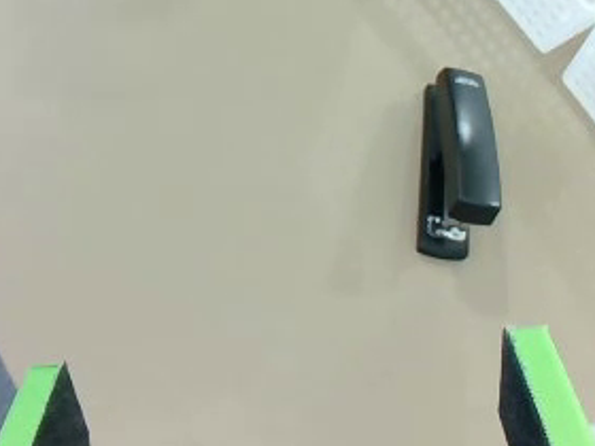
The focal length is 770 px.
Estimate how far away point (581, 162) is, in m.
0.504
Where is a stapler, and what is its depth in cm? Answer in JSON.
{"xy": [464, 160], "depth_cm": 42.8}
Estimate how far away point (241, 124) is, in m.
0.481
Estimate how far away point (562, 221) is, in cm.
48.1
